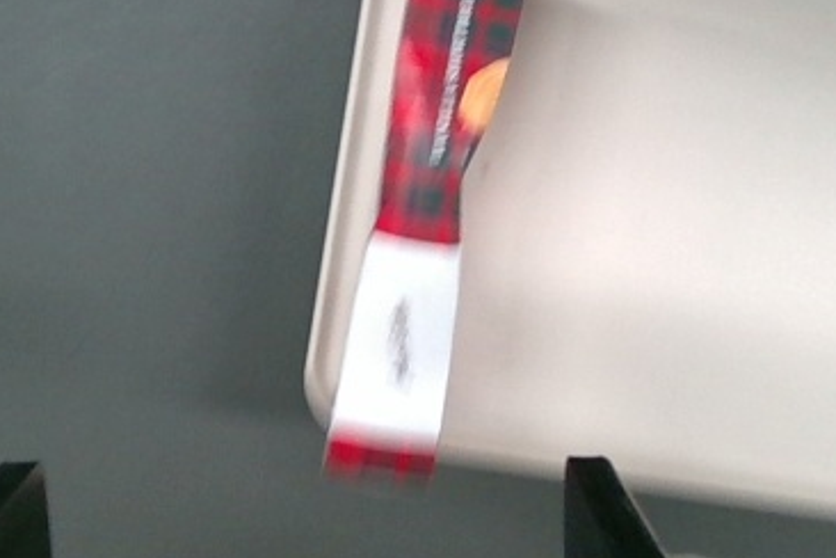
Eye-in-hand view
(1) From what the wrist cam shows, up or down to be dead-on the box at pixel (432, 195)?
Solution: up
(2) In the approach direction, what's the distance between the fingertips and the box at pixel (432, 195) in centimeters?
Solution: 15.6
(3) Is the tray at pixel (768, 195) at a distance of less than 20 cm from the tips of the gripper fingers? (yes/no)
Solution: no
(4) Please say whether the box at pixel (432, 195) lies to the right of the robot's hand. (yes/no)
Solution: yes
